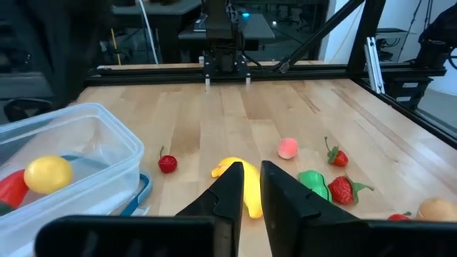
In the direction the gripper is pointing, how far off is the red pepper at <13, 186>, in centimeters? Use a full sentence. Along the gripper's pointing direction, the red pepper at <13, 186> lies ahead of the fingertips by 11.9 cm.
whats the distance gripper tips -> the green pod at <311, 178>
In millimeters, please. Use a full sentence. The distance from the fingertips to the green pod at <311, 178> is 201 mm.
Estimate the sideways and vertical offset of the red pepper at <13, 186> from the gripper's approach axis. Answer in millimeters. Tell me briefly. It's 250 mm left and 89 mm down.
